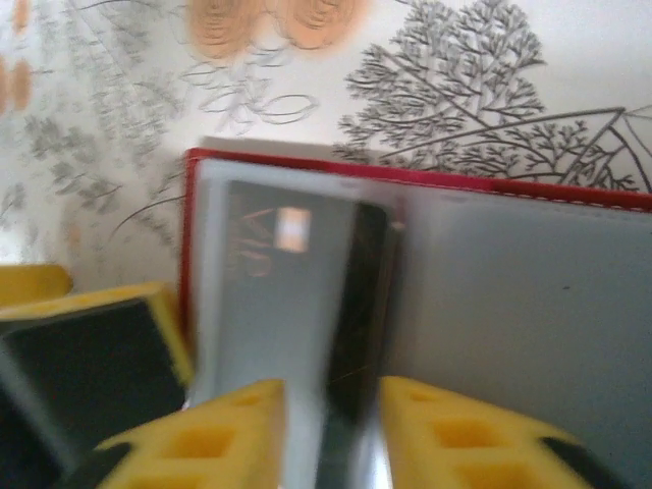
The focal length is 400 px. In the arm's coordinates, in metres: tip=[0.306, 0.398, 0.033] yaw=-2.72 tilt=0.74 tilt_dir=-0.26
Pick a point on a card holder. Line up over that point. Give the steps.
Card holder: pixel (509, 307)
Going straight down, the gripper lands at: (359, 381)
Offset right in the picture ~ 0.036 m
Offset up in the picture ~ 0.021 m
Picture right, in the arm's axes = (cos(yaw), sin(yaw)) = (cos(-2.72), sin(-2.72)) = (-0.912, -0.409)
Picture up, in the arm's axes = (-sin(yaw), cos(yaw)) = (0.409, -0.912)
Move = offset right * picture right + offset up * picture up = 0.036 * (-0.912, -0.409) + 0.021 * (0.409, -0.912) = (-0.024, -0.034) m
Target = tip + move = (0.306, 0.398) + (-0.024, -0.034) = (0.282, 0.364) m
Length of the move = sqrt((-0.024)**2 + (-0.034)**2) = 0.042 m
Already lined up (within 0.02 m)? 0.042 >= 0.02, so no
